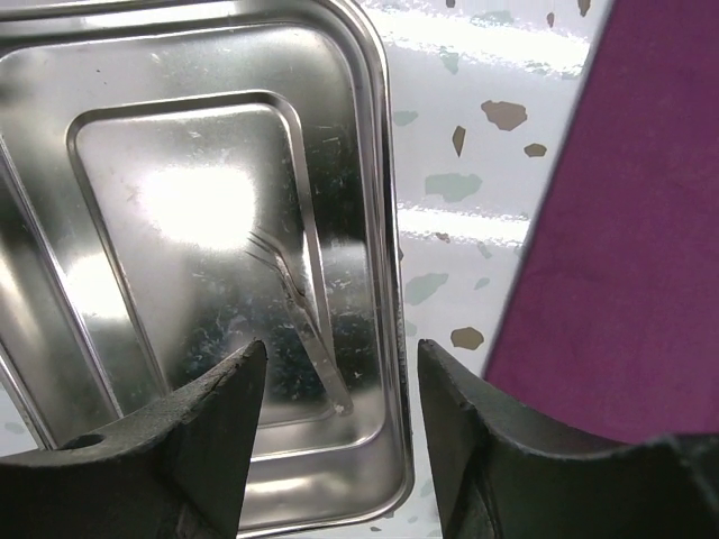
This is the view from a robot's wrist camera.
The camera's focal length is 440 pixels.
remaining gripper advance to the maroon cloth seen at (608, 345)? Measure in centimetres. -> About 5.1 cm.
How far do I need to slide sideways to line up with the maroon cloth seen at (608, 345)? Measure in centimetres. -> 14.4 cm to the right.
